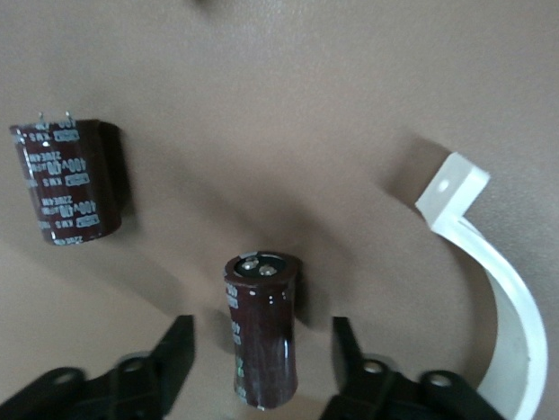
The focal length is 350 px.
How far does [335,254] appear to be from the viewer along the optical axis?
15.4cm

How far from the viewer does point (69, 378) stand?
0.106m

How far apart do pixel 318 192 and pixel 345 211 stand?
14 mm

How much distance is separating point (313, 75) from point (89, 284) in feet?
0.477

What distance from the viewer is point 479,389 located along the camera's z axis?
0.539ft

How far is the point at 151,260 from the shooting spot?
165 millimetres

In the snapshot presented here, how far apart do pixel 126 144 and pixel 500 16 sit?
0.150 meters

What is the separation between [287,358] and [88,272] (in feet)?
0.346

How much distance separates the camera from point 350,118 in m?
0.135

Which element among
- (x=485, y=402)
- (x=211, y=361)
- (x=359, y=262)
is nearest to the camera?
(x=485, y=402)

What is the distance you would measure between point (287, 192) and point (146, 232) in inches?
2.69

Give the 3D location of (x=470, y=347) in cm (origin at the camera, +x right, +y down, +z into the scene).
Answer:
(9.0, 6.5, 16.1)

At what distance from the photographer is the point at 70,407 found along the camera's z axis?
10.1 centimetres

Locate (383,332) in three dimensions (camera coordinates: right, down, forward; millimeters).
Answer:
(49, 58, 163)

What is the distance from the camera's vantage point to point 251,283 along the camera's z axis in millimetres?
132

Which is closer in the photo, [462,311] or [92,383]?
[92,383]

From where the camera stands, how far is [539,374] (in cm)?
13.3

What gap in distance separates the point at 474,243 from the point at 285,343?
8.2 cm

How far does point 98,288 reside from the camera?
174 millimetres

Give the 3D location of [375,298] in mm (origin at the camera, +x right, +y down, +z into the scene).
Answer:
(44, 40, 158)

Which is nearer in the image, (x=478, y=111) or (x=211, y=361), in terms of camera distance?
(x=478, y=111)

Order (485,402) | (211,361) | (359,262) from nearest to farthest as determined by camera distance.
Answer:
(485,402) → (359,262) → (211,361)

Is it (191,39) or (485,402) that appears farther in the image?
(191,39)
